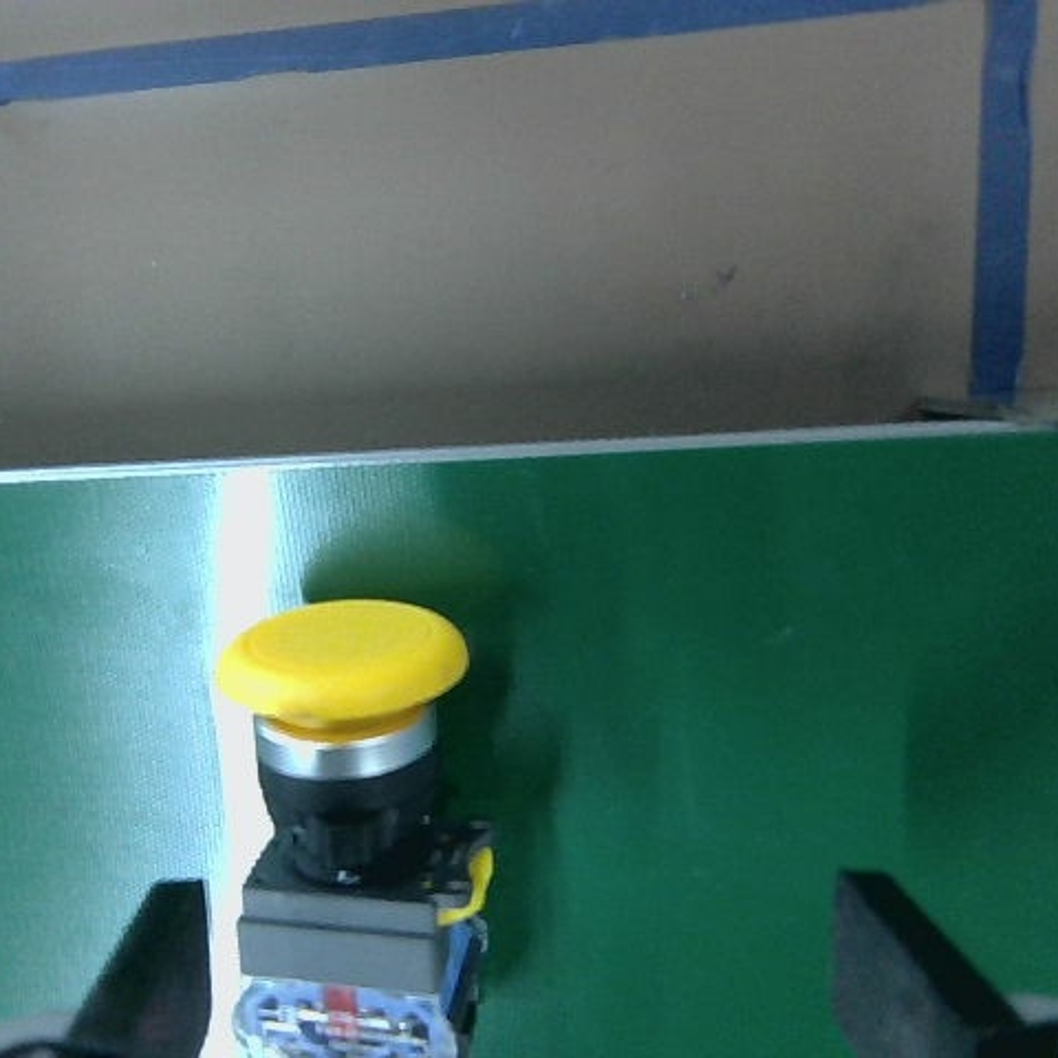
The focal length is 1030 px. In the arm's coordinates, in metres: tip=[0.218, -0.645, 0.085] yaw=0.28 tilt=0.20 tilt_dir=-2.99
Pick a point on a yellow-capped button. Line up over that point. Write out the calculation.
Yellow-capped button: at (342, 671)
Going straight down, the gripper lands at: (531, 842)
Offset right in the image ≈ -0.025 m
Offset up in the image ≈ 0.037 m
Image right, in the arm's axes = (cos(yaw), sin(yaw)) = (cos(0.28), sin(0.28)) = (0.961, 0.276)
Image up, in the arm's axes = (-sin(yaw), cos(yaw)) = (-0.276, 0.961)
Move = offset right × image right + offset up × image up = -0.025 × (0.961, 0.276) + 0.037 × (-0.276, 0.961) = (-0.034, 0.029) m
Target = tip + move = (0.218, -0.645) + (-0.034, 0.029) = (0.184, -0.616) m
Distance to move = √((-0.034)² + 0.029²) = 0.045 m
Lined up to begin with (within 0.02 m)? 0.045 ≥ 0.02, so no
